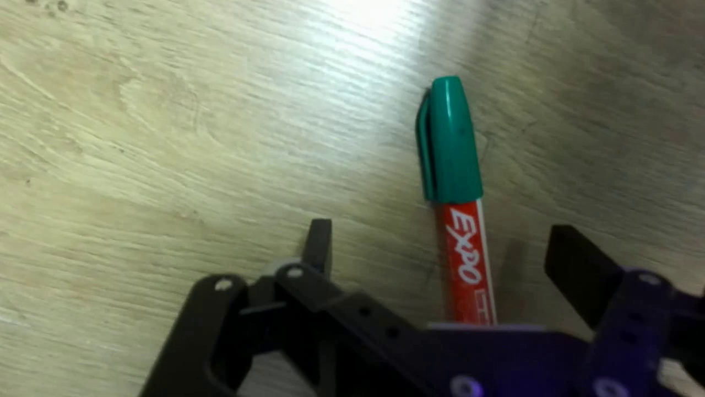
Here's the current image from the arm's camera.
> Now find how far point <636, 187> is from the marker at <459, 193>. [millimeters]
94 millimeters.
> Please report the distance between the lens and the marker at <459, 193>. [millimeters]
170 millimeters.
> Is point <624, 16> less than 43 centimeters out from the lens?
Yep.
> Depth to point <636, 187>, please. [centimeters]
19.3 centimeters.
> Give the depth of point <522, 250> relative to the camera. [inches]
7.6 inches.
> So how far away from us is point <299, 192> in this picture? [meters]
0.184 meters.
